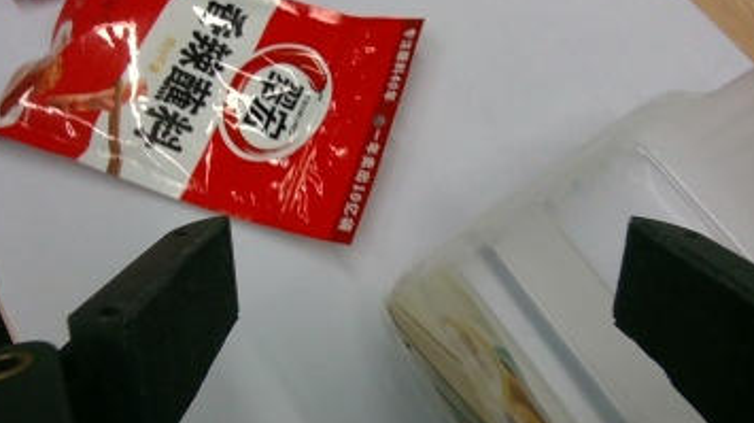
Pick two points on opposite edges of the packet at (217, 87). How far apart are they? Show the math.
Real size ≈ 20.5 cm
Endpoints: (54, 42), (388, 135)
Size in pixels = √((388 − 54)² + (135 − 42)²) = 347 px
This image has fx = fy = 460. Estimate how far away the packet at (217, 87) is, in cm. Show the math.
Distance from the camera = focal length × real size ÷ size in pixels = 460 × 20.5 ÷ 347 = 27.2 cm
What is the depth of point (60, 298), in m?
0.232
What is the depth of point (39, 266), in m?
0.237
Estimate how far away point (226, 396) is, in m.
0.225
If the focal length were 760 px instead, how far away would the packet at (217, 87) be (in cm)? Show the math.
Distance from the camera = focal length × real size ÷ size in pixels = 760 × 20.5 ÷ 347 = 44.9 cm
